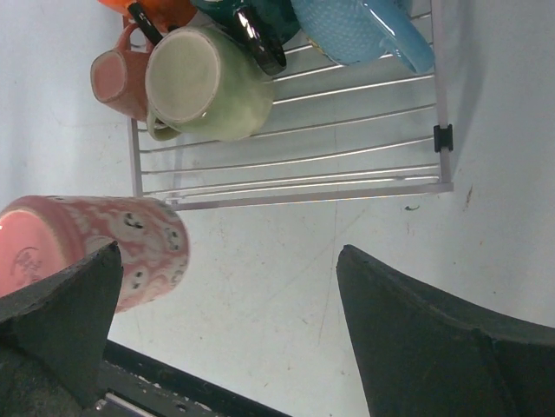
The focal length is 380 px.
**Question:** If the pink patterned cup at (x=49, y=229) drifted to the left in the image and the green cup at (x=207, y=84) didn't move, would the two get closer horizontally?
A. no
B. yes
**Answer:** A

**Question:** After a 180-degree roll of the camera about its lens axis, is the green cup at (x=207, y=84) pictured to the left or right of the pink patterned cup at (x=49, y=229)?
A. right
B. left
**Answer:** B

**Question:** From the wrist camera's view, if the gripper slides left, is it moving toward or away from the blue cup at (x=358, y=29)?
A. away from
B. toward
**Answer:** A

